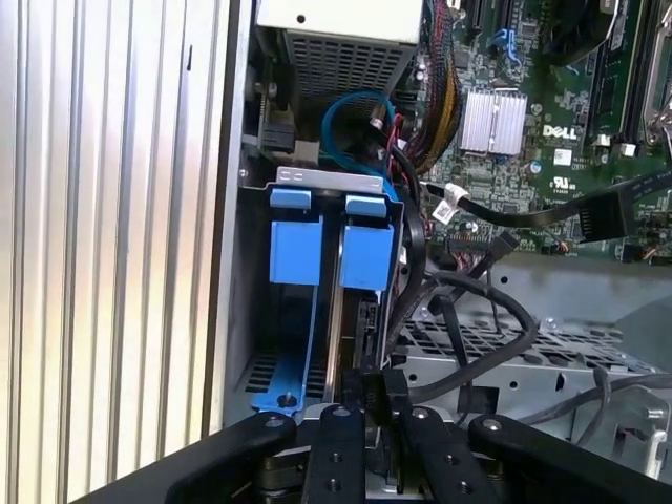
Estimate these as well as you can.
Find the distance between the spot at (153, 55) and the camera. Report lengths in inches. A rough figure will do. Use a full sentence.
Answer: The depth of the spot at (153, 55) is 12 inches.
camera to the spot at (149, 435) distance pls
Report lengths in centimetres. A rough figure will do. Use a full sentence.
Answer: The spot at (149, 435) is at a depth of 34 centimetres.
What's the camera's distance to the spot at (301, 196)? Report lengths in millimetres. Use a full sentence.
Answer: The camera is separated from the spot at (301, 196) by 166 millimetres.
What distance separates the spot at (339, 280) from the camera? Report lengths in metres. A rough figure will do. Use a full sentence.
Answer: The estimated depth of the spot at (339, 280) from the camera is 0.17 metres.
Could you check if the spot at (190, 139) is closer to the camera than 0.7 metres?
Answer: Yes.
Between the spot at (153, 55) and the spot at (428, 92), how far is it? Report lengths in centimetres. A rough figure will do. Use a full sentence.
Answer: The real-world distance between the spot at (428, 92) and the spot at (153, 55) is approximately 22 centimetres.
